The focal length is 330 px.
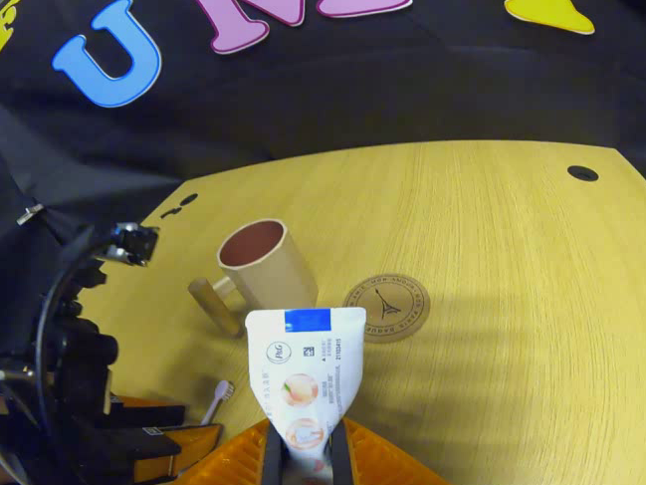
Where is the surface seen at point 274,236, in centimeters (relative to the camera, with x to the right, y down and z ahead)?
(-5.2, -0.8, 33.8)

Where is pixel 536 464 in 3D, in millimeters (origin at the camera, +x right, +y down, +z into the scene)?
(155, 164, 130)

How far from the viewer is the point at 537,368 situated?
0.195m

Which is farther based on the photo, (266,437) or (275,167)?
(275,167)

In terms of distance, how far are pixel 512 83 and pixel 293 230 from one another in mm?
483

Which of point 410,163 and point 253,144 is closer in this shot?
point 410,163

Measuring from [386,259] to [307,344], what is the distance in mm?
261

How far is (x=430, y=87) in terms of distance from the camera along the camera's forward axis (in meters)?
0.485

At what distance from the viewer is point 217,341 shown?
0.339m

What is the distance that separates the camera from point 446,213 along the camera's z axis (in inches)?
15.75

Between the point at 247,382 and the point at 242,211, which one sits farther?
the point at 242,211

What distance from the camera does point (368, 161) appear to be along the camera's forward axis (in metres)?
0.599

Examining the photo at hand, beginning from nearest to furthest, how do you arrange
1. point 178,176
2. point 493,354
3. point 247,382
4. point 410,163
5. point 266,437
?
1. point 266,437
2. point 493,354
3. point 247,382
4. point 410,163
5. point 178,176

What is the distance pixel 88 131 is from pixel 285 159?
1.990 ft

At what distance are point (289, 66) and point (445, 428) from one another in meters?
0.651

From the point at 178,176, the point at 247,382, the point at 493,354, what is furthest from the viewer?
the point at 178,176

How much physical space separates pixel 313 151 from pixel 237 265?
0.463 meters

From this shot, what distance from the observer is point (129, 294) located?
1.660 ft

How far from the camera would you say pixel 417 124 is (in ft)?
1.852

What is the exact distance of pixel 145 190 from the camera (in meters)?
0.878

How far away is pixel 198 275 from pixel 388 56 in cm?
52.8

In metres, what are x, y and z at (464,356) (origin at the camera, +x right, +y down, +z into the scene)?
(0.120, 0.103, 0.232)

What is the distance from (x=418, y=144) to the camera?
0.597 meters
